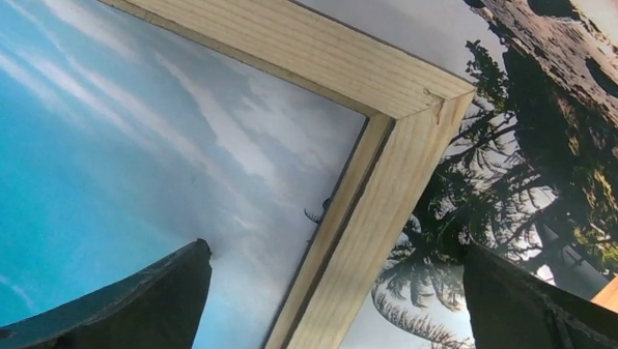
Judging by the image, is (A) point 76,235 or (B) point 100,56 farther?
(A) point 76,235

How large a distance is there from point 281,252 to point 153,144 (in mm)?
54

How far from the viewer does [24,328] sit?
0.08m

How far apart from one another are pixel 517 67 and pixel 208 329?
0.14 m

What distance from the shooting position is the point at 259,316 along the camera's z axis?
0.537ft

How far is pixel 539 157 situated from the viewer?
0.14 m

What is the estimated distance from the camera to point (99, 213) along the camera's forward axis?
0.506ft

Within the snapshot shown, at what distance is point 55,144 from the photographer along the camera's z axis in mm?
147

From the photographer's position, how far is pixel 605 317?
8.3 centimetres

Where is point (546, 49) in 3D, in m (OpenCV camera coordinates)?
(0.069, -0.036, 0.127)

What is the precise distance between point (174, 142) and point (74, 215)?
0.04m

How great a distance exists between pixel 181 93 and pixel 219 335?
89 millimetres

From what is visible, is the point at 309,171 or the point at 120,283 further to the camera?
the point at 309,171

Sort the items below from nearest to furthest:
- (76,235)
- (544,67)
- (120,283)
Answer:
(120,283) → (544,67) → (76,235)

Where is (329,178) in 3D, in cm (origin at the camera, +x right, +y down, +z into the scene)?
(0.7, 0.2, 14.4)

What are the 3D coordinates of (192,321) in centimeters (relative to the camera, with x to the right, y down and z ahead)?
(-3.4, 4.4, 13.2)

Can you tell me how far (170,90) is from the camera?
5.48 inches

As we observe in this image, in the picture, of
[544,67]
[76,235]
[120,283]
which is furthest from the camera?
[76,235]

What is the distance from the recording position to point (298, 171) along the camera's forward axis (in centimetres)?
14.5

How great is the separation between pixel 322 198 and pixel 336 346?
60 mm

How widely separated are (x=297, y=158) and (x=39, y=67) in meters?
0.08

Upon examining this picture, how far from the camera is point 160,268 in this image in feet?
0.39

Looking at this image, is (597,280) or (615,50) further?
(597,280)
